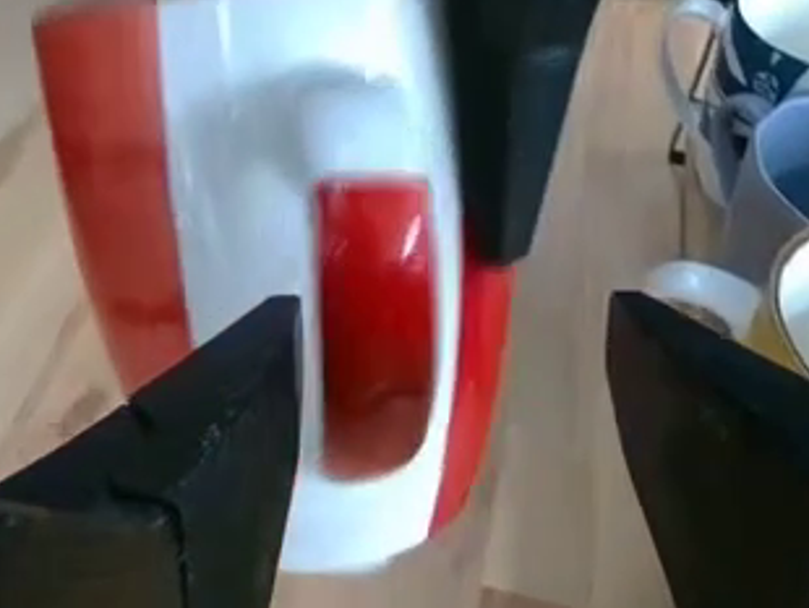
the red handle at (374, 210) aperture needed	14 mm.
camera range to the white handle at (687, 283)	282 mm.
